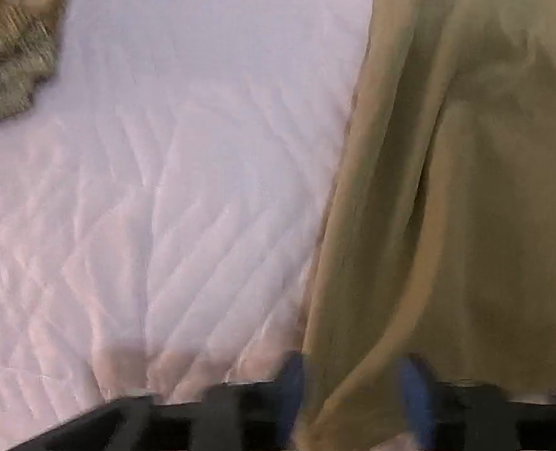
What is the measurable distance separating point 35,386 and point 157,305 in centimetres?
8.4

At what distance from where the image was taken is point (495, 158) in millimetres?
282

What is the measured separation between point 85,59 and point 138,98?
0.213ft

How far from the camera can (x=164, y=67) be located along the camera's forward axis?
318mm

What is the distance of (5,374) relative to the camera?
224 mm

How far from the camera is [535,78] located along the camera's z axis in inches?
12.57

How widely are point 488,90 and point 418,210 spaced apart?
0.404ft

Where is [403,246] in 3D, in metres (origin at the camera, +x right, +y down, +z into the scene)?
(0.067, 0.011, 0.248)

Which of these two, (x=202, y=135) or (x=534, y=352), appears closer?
(x=534, y=352)

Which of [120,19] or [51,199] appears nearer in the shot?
[51,199]

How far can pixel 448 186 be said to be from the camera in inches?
10.30

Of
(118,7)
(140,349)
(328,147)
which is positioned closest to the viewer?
(140,349)

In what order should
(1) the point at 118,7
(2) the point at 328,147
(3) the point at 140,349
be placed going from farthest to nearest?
(1) the point at 118,7, (2) the point at 328,147, (3) the point at 140,349

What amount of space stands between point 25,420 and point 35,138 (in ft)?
0.577

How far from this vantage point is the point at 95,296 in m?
0.245

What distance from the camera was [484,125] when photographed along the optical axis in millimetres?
291

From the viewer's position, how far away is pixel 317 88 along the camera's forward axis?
12.29 inches

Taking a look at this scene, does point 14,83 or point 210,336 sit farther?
point 14,83

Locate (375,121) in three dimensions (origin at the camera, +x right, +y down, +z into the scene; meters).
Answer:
(0.057, -0.064, 0.280)

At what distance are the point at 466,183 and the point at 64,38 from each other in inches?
12.39

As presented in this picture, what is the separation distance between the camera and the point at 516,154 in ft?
0.943

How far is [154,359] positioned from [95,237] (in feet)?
0.255

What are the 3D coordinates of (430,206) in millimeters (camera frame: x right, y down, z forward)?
(85, -11, 259)
